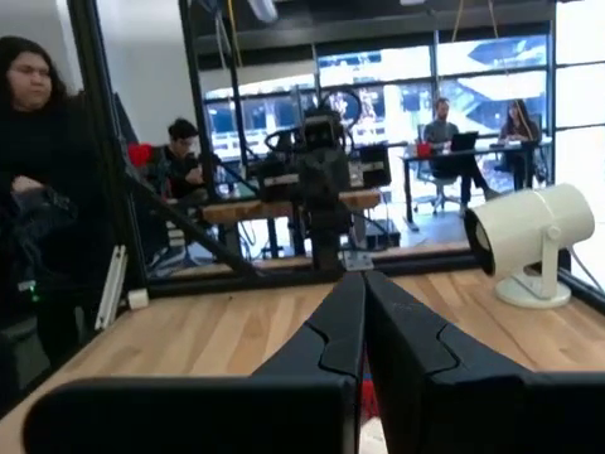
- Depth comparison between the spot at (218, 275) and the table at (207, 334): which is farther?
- the spot at (218, 275)
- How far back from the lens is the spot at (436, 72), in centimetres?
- about 387.3 cm
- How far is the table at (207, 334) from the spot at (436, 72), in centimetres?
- about 393.2 cm
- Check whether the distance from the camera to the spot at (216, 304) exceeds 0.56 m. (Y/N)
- Y
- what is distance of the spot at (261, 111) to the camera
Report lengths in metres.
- about 3.782 m
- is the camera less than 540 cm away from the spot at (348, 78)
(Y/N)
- Y
